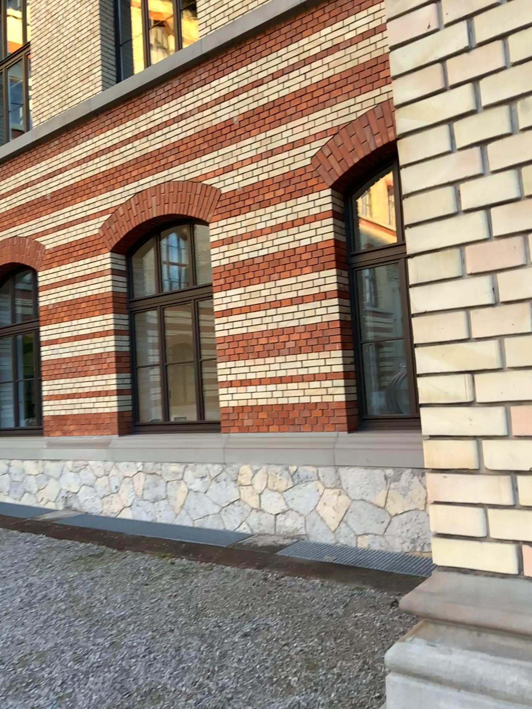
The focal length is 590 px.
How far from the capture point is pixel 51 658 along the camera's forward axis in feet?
11.3

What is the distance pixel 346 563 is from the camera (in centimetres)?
447

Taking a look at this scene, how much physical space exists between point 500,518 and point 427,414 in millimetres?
256

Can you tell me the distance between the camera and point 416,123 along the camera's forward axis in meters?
1.35

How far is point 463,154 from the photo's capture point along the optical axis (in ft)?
4.20

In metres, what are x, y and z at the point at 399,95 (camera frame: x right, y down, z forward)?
(0.31, -0.61, 1.39)

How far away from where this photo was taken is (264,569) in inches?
187

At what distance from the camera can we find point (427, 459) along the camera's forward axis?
1.32 meters

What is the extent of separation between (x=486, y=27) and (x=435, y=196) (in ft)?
1.17

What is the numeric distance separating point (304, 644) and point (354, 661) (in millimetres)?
352

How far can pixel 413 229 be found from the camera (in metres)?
1.36

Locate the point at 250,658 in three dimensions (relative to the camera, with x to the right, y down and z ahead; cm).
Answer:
(-9, 169, 333)

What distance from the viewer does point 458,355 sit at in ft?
4.22

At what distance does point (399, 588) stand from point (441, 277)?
3413 mm

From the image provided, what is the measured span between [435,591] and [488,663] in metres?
0.17

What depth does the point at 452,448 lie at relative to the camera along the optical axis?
1284 millimetres

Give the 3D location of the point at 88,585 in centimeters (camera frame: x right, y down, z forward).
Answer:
(-139, 181, 467)

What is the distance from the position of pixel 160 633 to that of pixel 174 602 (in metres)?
0.49
